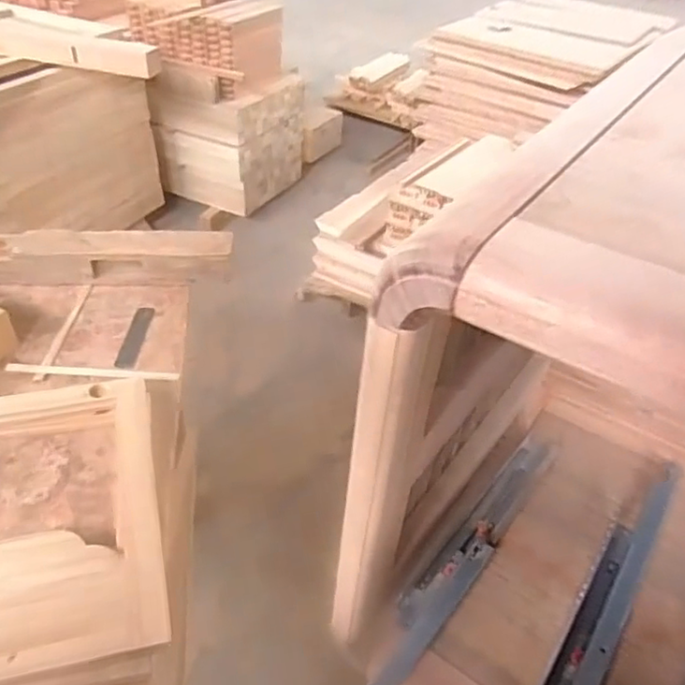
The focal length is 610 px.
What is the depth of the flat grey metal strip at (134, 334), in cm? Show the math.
Edges: (148, 307), (123, 369)
True size ≈ 13.3 cm
Apparent size = sqrt((148 - 123)^2 + (369 - 307)^2) = 67 px
Distance from the camera = focal length * true size / apparent size = 610 * 13.3 / 67 = 121.1 cm
